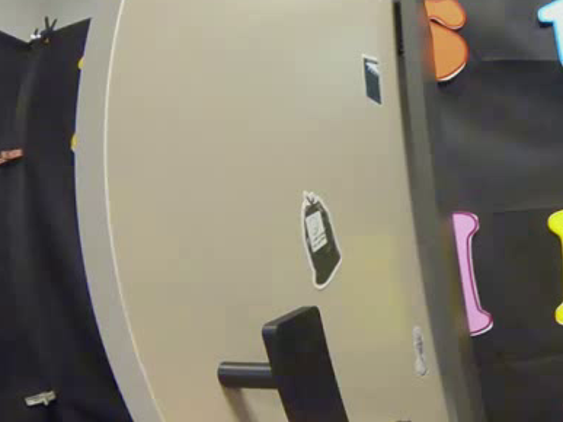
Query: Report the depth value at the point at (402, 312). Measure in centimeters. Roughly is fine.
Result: 31 cm, roughly.
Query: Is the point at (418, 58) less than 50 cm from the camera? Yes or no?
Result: yes
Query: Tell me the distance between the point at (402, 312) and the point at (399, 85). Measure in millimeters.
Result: That's roughly 219 mm.
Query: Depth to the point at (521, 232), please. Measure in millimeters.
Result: Roughly 798 mm from the viewpoint.
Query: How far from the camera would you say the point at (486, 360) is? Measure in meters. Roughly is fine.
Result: 0.82 m or so.
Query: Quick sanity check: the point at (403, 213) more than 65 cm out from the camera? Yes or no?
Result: no
